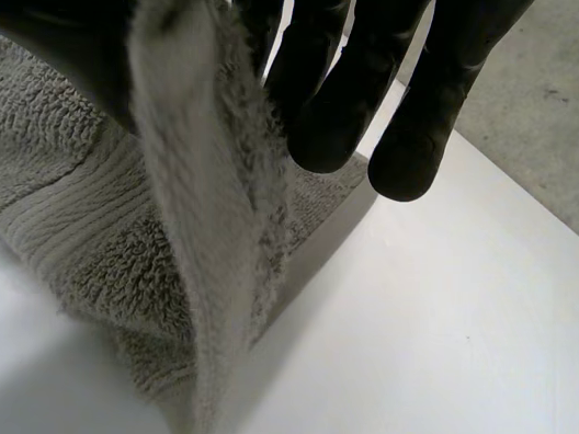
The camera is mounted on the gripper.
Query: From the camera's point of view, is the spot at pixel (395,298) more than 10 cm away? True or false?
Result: true
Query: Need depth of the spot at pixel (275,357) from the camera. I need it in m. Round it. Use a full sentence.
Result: Relative to the camera, the spot at pixel (275,357) sits at a depth of 0.19 m.
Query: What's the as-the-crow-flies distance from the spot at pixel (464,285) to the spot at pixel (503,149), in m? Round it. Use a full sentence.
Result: From the spot at pixel (464,285) to the spot at pixel (503,149) it is 0.34 m.
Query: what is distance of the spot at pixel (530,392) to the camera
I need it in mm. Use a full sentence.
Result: The spot at pixel (530,392) is at a depth of 281 mm.
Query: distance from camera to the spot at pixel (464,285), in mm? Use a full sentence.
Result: From the lens, the spot at pixel (464,285) is about 318 mm away.
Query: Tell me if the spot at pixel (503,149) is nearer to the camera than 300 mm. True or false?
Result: false
